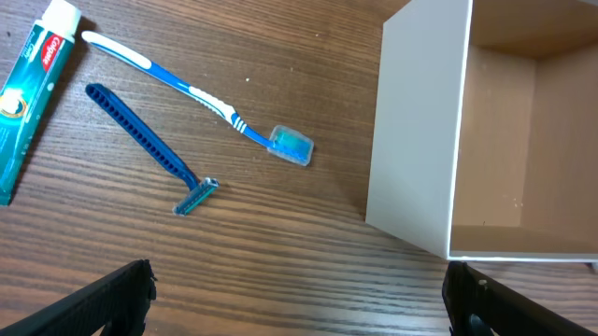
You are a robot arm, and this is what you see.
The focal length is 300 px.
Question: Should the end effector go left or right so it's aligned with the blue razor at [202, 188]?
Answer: left

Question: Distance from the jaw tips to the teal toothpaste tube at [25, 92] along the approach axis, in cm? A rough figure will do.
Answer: 13

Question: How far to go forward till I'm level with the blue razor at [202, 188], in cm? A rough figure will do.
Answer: 12

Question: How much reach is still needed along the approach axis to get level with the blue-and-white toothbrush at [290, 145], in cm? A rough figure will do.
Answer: 15

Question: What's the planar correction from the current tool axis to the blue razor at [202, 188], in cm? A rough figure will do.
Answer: left 7 and down 4

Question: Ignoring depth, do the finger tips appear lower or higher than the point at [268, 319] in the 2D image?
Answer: Higher.

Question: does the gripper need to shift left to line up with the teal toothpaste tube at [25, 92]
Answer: Yes.

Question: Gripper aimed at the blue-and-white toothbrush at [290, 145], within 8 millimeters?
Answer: No.

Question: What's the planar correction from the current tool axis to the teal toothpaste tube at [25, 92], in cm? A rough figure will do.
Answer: left 18 and up 3

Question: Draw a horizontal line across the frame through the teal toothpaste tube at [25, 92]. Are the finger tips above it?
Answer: No.

